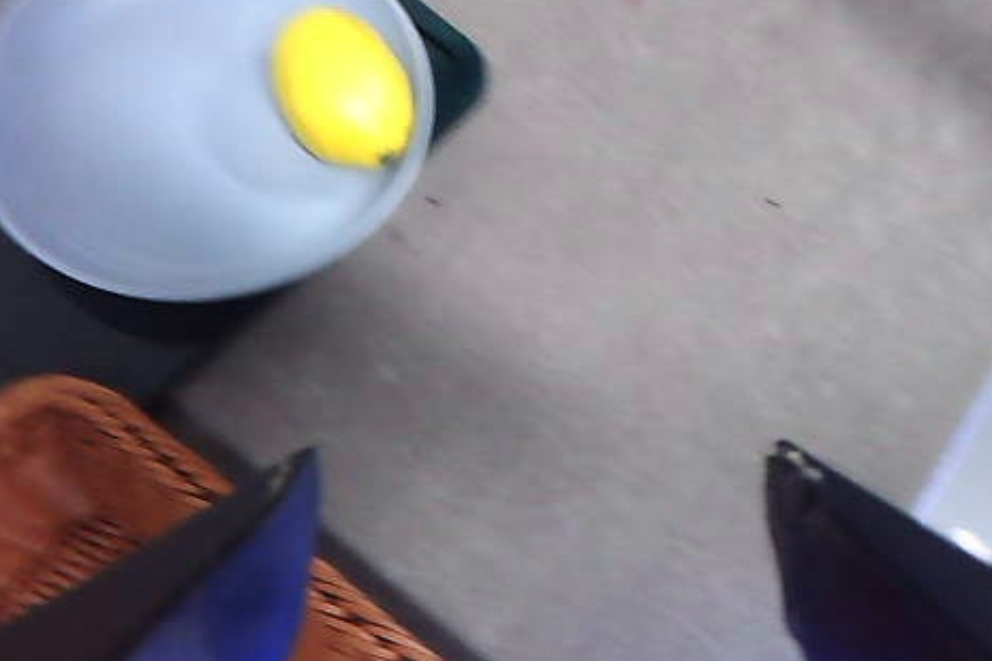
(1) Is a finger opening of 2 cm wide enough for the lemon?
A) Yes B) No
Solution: B
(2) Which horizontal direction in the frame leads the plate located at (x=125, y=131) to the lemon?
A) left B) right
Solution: B
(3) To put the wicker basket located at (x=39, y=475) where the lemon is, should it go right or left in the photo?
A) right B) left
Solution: A
